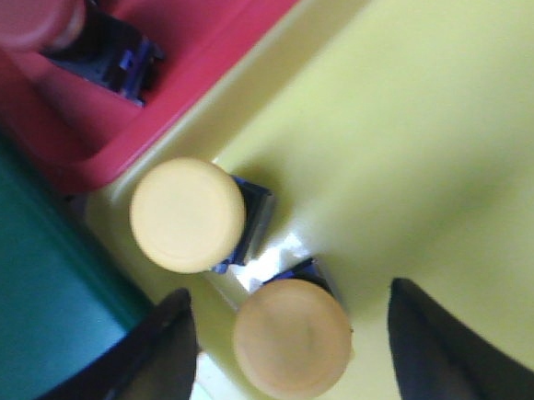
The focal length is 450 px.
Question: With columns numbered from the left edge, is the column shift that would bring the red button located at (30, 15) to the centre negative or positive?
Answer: positive

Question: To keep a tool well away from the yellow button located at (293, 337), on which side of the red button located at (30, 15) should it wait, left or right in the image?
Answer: left

